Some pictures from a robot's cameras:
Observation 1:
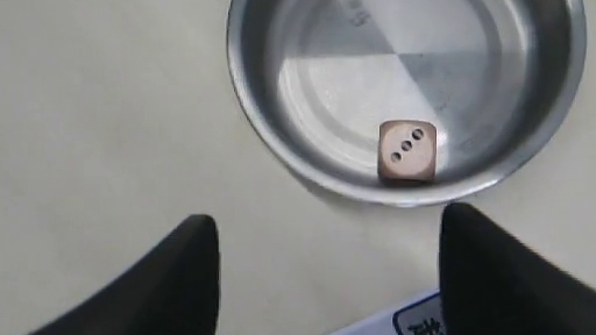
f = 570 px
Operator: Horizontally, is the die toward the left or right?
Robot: Right.
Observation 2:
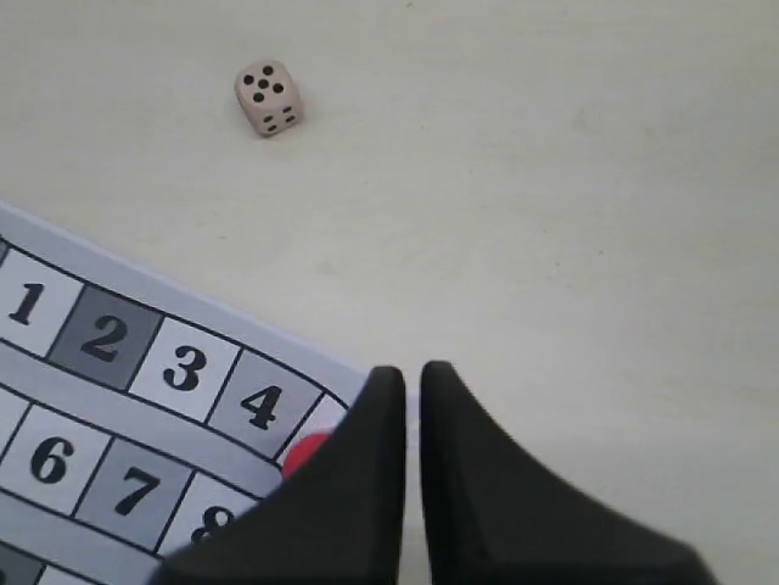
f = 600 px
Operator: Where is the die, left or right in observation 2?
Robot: Left.
